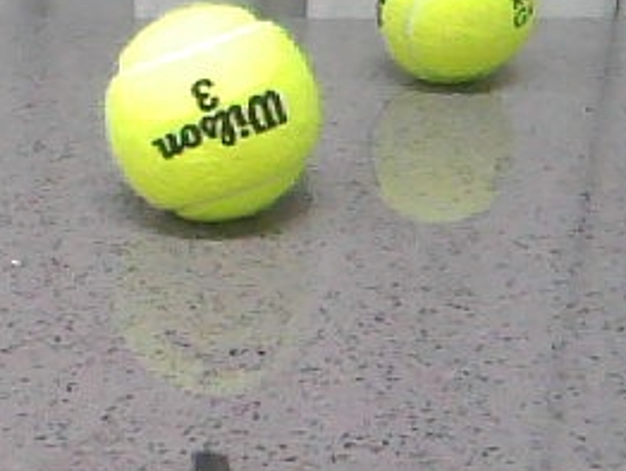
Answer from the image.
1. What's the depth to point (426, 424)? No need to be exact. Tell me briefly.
Roughly 28 centimeters from the viewpoint.
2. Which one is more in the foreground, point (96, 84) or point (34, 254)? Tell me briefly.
Looks like point (34, 254).
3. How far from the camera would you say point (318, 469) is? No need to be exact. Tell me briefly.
Roughly 26 centimeters from the viewpoint.
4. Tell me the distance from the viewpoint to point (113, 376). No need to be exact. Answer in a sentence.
That's 30 centimeters.
